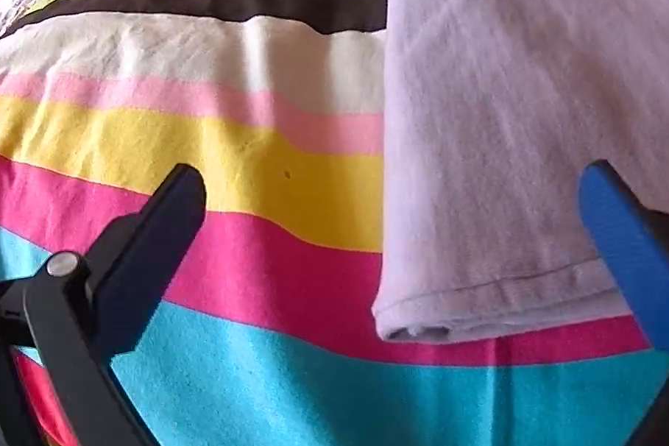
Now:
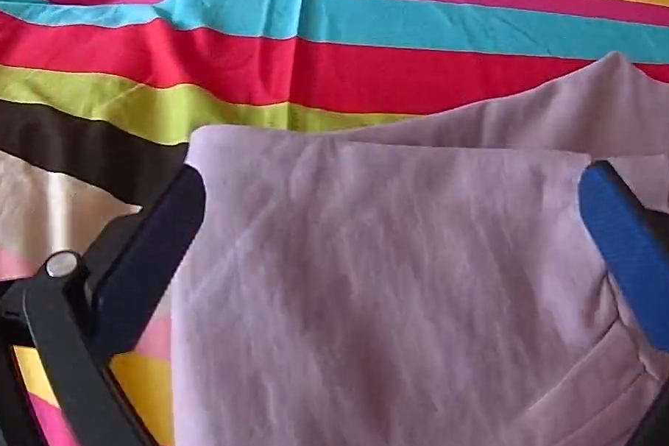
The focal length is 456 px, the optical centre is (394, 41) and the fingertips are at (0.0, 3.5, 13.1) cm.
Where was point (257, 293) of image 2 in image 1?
[477, 31]
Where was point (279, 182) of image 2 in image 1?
out of view
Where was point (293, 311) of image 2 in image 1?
[516, 39]
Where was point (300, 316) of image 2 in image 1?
[524, 42]
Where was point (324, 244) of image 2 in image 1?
out of view
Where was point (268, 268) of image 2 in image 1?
[485, 11]
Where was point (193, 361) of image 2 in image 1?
[412, 101]
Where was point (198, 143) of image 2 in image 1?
out of view
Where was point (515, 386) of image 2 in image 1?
out of view
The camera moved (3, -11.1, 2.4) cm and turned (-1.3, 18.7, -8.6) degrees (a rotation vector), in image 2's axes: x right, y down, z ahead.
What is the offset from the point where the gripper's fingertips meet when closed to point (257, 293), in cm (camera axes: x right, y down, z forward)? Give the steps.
In image 1: (477, 31)
Lens distortion: too large to triangulate
Depth by eye ≈ 16.1 cm
Right of the camera ≈ -5.6 cm
Down from the camera ≈ 10.4 cm
From the fingertips = (right, down, depth) − fingertips = (-5.6, 10.4, 16.1) − (0.0, 3.5, 13.1) = (-5.6, 6.9, 3.0) cm
Between the fingers? no
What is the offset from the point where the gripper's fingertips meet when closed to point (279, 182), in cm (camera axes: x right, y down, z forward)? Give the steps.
In image 1: out of view, so can't triangulate
Depth by eye ≈ 19.7 cm
Right of the camera ≈ -5.3 cm
Down from the camera ≈ 6.5 cm
From the fingertips = (right, down, depth) − fingertips = (-5.3, 6.5, 19.7) − (0.0, 3.5, 13.1) = (-5.3, 3.0, 6.6) cm
Between the fingers? no
